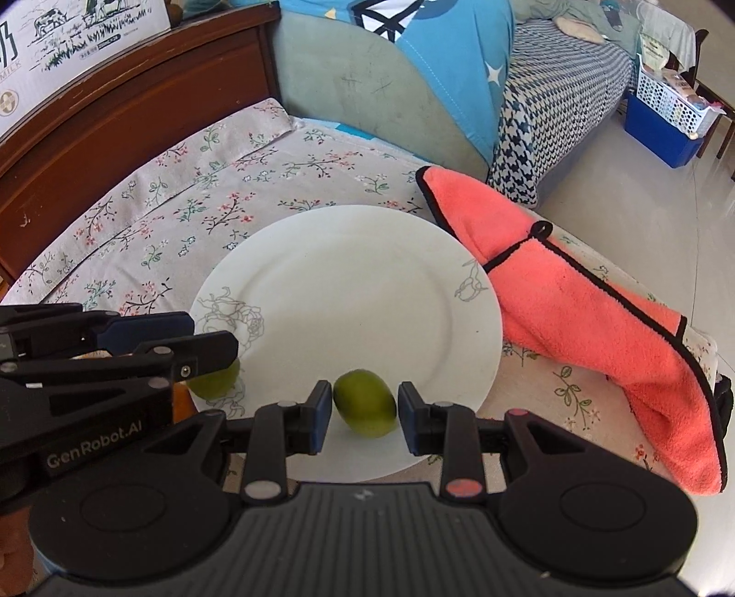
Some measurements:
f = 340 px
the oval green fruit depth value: 13.4 centimetres.
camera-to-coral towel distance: 18.8 centimetres.
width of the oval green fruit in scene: 2.3 centimetres.
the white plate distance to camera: 24.3 centimetres.
